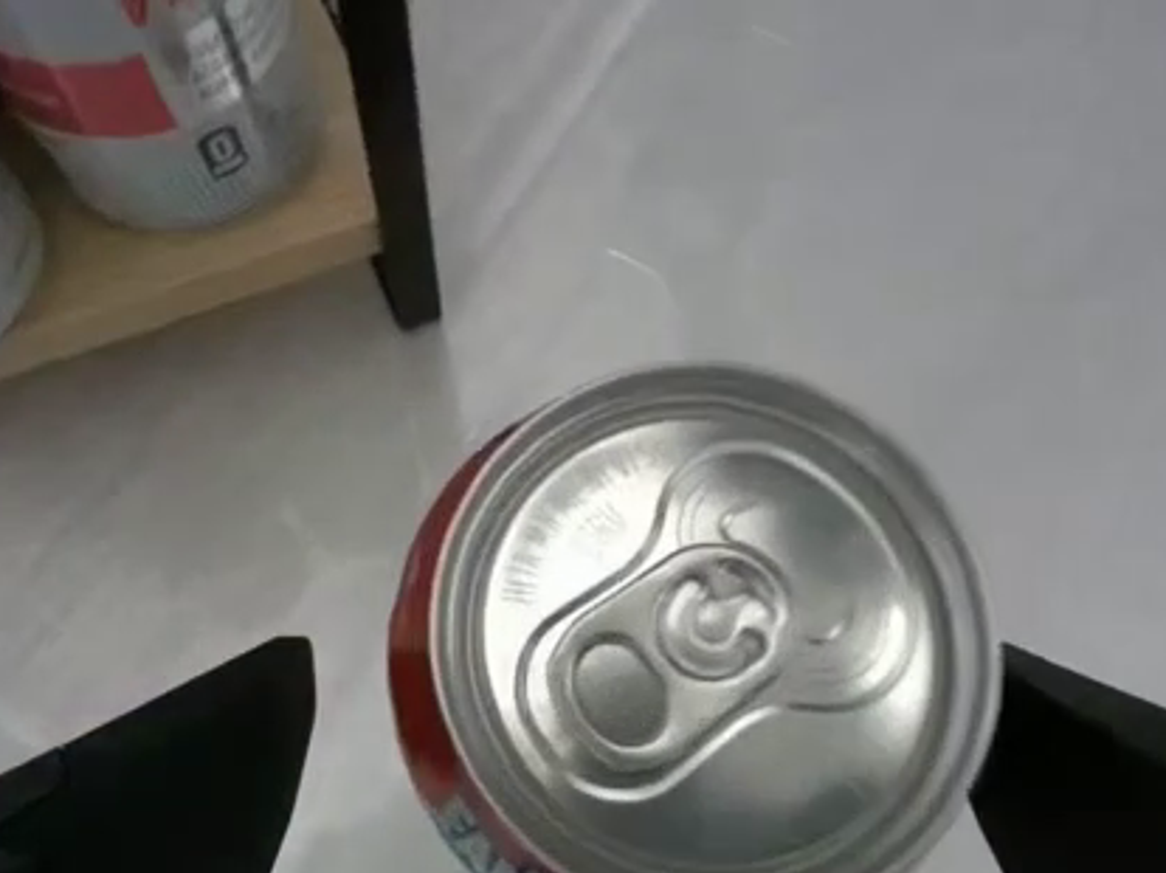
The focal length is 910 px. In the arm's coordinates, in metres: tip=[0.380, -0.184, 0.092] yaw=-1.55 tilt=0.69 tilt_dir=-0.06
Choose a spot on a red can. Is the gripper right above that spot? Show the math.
Red can: at (697, 677)
Where the gripper would land: (619, 674)
Gap right in the image ≈ 0.003 m
Gap up in the image ≈ -0.005 m
Image right, in the arm's axes = (cos(yaw), sin(yaw)) = (cos(-1.55), sin(-1.55)) = (0.021, -1.000)
Image up, in the arm's axes = (-sin(yaw), cos(yaw)) = (1.000, 0.021)
Move = gap right · image right + gap up · image up = 0.003 · (0.021, -1.000) + (-0.005) · (1.000, 0.021) = (-0.005, -0.003) m
Goal = tip + move = (0.380, -0.184) + (-0.005, -0.003) = (0.375, -0.187) m
Distance to move = √((-0.005)² + (-0.003)²) = 0.006 m
Lined up (within 0.02 m)? 0.006 < 0.02, so yes
